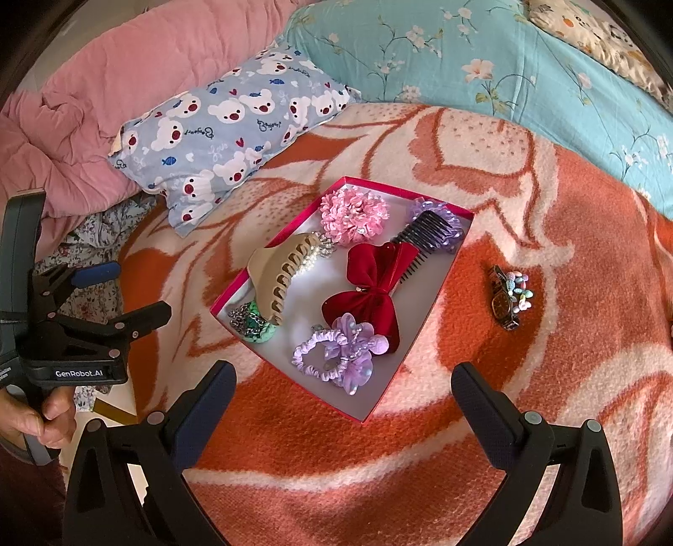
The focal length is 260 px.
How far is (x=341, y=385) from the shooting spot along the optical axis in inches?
8.56

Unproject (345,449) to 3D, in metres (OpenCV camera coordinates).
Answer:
(0.004, 0.141, 0.197)

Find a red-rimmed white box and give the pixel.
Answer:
(414, 336)

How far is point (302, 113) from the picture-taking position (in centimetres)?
48.7

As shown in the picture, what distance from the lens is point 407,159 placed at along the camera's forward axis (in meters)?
0.419

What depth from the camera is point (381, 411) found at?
213 millimetres

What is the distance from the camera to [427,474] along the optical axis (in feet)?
0.551

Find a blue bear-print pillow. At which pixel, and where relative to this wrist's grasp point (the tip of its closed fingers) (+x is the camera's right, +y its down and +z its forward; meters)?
(227,135), offset (-0.218, -0.330, 0.269)

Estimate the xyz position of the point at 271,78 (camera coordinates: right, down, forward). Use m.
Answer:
(-0.154, -0.460, 0.413)

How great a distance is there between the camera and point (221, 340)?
10.77 inches

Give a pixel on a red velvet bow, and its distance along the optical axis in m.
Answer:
[370,290], 0.265 m

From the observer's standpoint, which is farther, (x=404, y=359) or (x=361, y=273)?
(x=361, y=273)

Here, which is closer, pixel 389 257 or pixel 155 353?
pixel 389 257

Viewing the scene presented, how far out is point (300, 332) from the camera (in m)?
0.269

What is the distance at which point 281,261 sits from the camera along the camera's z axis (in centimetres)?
28.4

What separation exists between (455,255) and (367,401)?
0.194 meters

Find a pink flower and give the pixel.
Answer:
[353, 212]

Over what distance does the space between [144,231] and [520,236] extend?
746 mm

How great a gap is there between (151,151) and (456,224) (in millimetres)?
541

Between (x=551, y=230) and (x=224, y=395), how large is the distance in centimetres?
44.0

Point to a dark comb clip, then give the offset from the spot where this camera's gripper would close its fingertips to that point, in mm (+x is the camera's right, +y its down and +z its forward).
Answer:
(425,235), offset (97, -99, 161)

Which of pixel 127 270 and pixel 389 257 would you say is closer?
pixel 389 257
